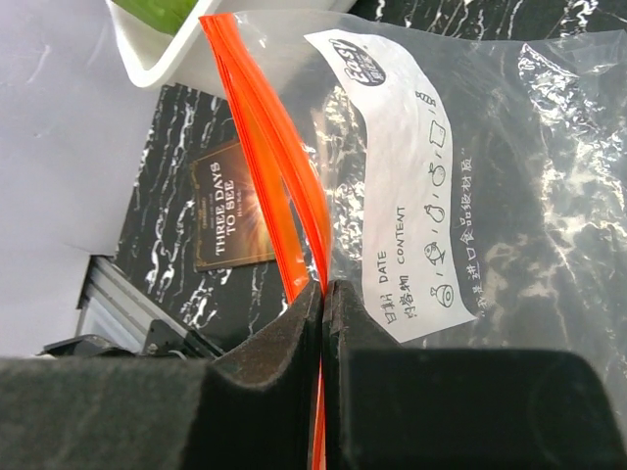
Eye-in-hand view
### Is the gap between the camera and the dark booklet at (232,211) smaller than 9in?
no

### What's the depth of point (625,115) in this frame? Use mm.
about 263mm

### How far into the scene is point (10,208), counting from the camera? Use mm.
about 634mm

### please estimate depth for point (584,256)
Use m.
about 0.273m

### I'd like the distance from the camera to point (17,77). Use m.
about 0.591m

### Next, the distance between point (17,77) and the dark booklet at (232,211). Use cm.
about 35.6cm

